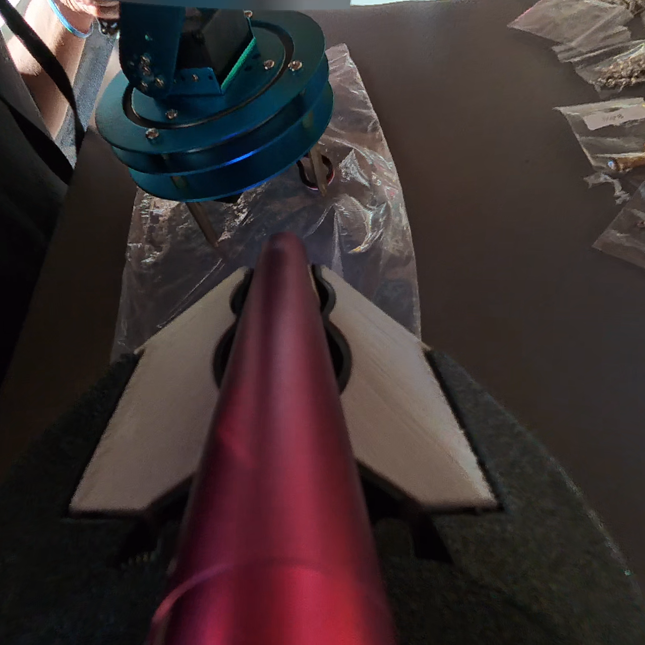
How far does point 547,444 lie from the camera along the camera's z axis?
0.157 metres

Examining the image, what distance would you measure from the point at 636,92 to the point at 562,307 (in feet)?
0.494

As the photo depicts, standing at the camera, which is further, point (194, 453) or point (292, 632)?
point (194, 453)

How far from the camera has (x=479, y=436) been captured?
77 mm

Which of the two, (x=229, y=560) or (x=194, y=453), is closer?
(x=229, y=560)

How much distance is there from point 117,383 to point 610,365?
17.5 cm

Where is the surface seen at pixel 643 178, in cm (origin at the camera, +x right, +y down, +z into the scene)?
(15.2, -7.0, 20.8)

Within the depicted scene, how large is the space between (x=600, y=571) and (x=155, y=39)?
20.8 centimetres

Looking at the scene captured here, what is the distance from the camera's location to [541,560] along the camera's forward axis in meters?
0.060

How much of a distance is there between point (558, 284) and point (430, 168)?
0.097 metres

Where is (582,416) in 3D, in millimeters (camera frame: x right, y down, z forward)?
(94, 34, 160)

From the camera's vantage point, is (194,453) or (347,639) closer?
(347,639)

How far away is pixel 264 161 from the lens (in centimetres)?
18.4

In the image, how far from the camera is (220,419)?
0.205ft

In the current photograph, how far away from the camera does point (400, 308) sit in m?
0.194

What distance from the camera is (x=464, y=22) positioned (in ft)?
1.006

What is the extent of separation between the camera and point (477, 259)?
202 millimetres
